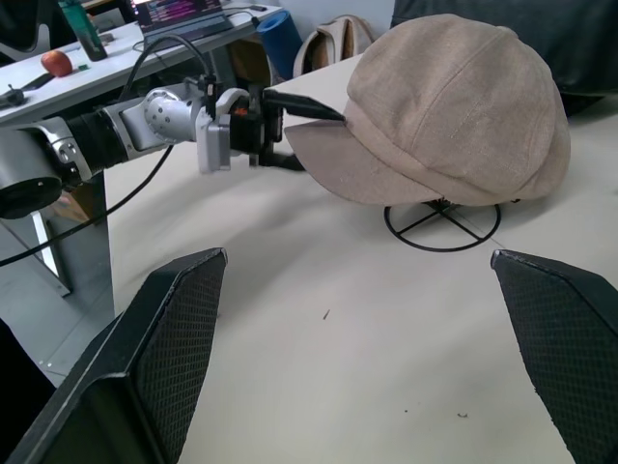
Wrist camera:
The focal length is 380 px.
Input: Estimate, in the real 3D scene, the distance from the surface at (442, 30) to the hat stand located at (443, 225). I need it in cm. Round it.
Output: Straight line: 18 cm.
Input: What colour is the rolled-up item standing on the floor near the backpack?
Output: Blue
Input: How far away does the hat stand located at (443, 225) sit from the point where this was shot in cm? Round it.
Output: Its depth is about 40 cm.
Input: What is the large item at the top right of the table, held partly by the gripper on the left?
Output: A cap
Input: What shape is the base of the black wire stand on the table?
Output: A circle
